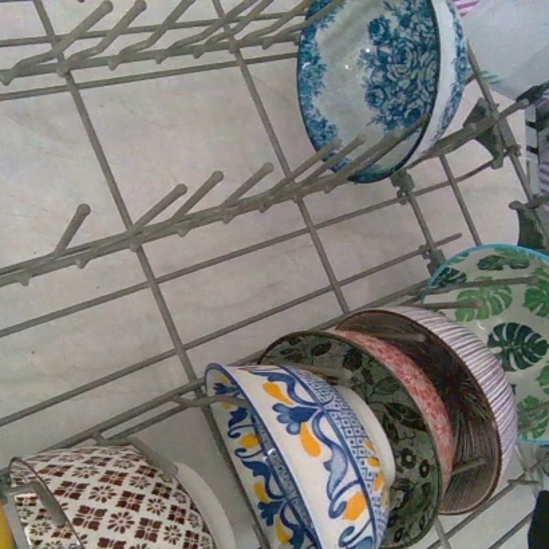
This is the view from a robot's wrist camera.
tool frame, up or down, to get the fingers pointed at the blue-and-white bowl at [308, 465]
down
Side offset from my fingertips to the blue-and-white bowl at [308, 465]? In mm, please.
15 mm right
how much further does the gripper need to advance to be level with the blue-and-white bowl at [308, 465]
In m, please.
about 0.081 m
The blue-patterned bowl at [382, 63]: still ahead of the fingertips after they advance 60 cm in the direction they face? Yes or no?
no
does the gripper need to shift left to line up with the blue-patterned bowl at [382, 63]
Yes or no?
no
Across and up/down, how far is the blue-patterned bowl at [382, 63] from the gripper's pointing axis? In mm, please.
71 mm right, 74 mm up
